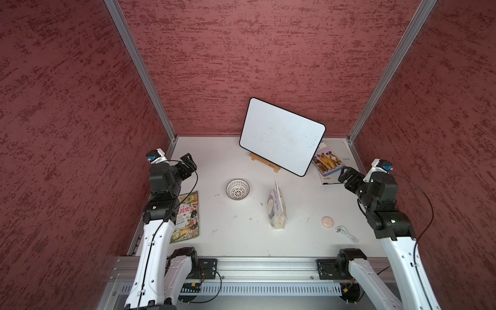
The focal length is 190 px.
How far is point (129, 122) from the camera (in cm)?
84.2
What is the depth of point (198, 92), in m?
1.021
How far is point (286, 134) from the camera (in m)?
0.953
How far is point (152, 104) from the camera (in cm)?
104.0
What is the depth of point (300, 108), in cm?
110.1
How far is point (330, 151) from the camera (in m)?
1.121
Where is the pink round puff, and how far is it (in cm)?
(327, 222), 86.5 cm
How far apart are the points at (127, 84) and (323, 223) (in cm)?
108.5
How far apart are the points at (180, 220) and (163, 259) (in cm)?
45.1
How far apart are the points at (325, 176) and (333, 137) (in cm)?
37.1
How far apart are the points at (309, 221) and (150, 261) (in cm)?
68.2
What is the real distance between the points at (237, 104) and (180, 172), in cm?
57.6
